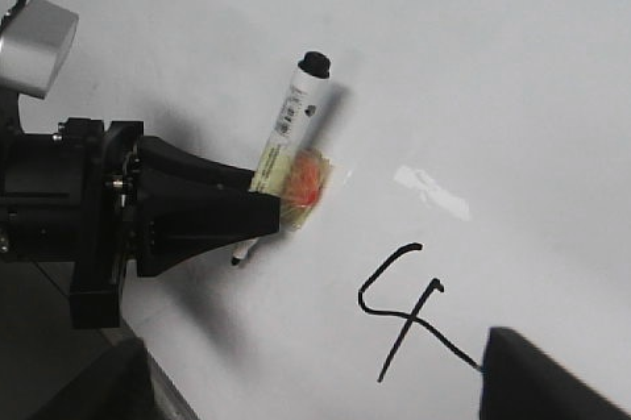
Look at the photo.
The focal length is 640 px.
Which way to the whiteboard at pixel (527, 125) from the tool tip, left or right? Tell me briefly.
Measured against the claw, the whiteboard at pixel (527, 125) lies right.

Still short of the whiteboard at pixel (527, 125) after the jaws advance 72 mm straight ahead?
Yep

